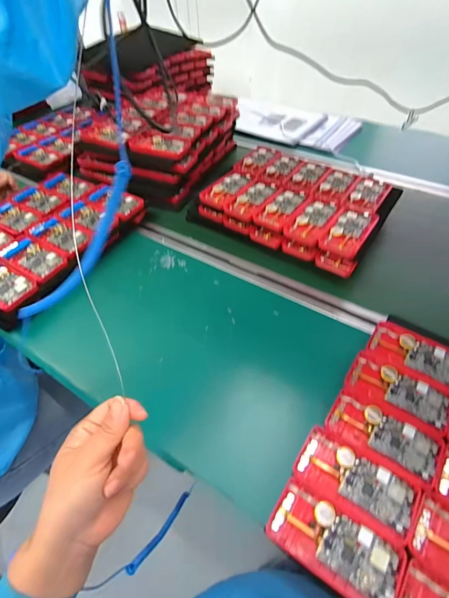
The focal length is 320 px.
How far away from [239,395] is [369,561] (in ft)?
0.988

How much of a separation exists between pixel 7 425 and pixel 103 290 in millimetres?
261

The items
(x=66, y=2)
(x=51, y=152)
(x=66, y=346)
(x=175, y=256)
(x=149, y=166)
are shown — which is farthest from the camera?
(x=51, y=152)

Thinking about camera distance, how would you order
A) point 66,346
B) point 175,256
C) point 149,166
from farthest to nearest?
point 149,166
point 175,256
point 66,346

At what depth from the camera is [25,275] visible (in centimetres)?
54.2

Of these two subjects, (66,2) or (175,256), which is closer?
(66,2)

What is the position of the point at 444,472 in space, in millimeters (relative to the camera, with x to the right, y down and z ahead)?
(239, 189, 349)

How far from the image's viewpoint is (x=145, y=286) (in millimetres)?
587

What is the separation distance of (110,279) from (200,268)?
0.162m

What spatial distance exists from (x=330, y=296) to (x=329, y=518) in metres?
0.332

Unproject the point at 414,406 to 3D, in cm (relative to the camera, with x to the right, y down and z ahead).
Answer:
(23.2, 13.1, 39.4)

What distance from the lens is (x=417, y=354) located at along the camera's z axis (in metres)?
0.443

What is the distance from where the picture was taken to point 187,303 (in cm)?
58.0

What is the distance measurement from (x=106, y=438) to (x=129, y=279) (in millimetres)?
365

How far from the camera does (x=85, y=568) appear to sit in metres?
0.258

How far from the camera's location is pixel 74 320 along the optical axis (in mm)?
547

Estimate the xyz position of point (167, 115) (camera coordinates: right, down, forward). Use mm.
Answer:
(-141, -451, 804)

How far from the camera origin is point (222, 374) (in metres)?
0.570

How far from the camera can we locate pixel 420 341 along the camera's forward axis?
0.451 meters

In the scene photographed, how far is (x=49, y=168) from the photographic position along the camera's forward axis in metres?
0.834

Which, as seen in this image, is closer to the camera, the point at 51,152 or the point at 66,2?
the point at 66,2

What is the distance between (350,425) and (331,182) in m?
0.480

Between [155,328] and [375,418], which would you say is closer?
[375,418]
